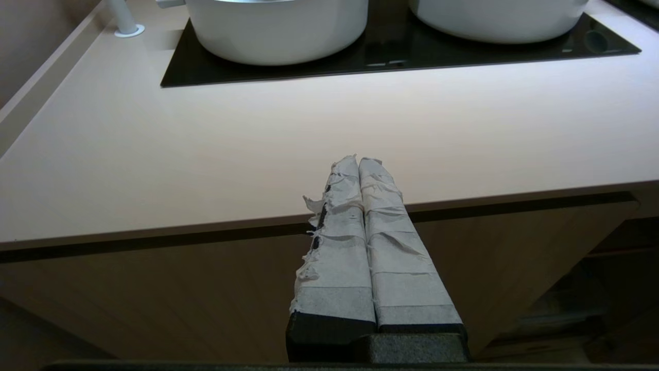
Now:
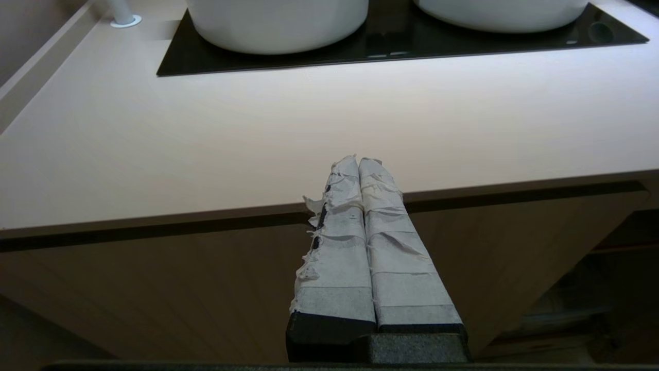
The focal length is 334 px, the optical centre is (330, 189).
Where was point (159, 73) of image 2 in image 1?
[163, 84]
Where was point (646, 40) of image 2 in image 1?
[639, 51]
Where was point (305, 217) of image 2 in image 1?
[306, 223]
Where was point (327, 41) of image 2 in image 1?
[327, 52]
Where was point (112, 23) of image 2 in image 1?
[116, 33]
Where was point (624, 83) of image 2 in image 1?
[617, 94]
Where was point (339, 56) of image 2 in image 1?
[339, 66]
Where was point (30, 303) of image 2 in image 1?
[39, 310]
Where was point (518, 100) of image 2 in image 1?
[514, 111]
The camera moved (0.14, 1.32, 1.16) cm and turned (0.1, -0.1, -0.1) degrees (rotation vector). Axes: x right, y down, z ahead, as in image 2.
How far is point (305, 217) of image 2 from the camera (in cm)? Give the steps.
In image 1: (306, 223)
Lens distortion: small
Corrected for the turn = (306, 223) rotated by (-0.1, 0.1, 0.1) degrees = (307, 224)
Disparity in y = 224 − 217 = 7 px, too small to triangulate
Depth ≈ 34.4 cm
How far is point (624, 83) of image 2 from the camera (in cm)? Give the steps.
In image 1: (617, 94)
Lens distortion: small
Corrected for the turn = (617, 94) rotated by (-0.1, 0.1, 0.1) degrees = (618, 95)
Disparity in y = 95 − 83 = 12 px
Pixels from centre = 95 − 189 = -94 px
Depth = (focal length × move down − pixels from centre × move ahead) ÷ disparity = (334 × 1.32 − (-94) × 1.16) ÷ 12 = (440.88 − (-109.04)) ÷ 12 = 549.92 ÷ 12 = 45.8 cm
